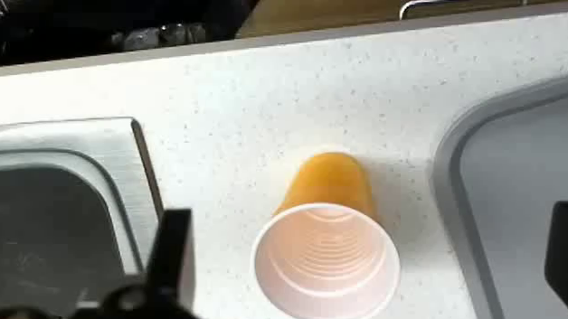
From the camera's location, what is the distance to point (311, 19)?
0.70m

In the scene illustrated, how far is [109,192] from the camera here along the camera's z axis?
0.54 m

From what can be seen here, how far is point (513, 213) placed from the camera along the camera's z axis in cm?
51.1

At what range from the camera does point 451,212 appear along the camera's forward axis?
0.50 meters

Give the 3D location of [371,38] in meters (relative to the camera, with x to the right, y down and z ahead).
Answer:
(0.061, -0.086, 0.471)

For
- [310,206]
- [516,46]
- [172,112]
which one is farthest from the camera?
[172,112]

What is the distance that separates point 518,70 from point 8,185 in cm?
51.1

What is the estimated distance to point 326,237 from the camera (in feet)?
1.66

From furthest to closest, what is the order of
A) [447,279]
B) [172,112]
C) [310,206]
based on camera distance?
[447,279] → [172,112] → [310,206]

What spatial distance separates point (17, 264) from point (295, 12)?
0.43 meters

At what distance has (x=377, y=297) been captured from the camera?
427 millimetres

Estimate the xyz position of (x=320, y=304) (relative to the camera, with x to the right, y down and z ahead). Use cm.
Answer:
(2.4, 9.9, 45.2)

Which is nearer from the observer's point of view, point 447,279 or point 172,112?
point 172,112

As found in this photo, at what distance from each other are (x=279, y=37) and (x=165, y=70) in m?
0.09

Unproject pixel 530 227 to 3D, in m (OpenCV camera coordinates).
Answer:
(0.187, 0.052, 0.514)

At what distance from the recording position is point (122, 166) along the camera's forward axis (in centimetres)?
52.9

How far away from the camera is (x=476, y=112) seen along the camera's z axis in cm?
46.8

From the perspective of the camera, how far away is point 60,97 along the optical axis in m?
0.51

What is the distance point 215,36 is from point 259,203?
0.42 m

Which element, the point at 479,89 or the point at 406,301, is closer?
the point at 479,89

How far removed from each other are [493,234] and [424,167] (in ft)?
0.25

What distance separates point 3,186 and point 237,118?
1.071 feet

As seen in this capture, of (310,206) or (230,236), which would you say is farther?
(230,236)
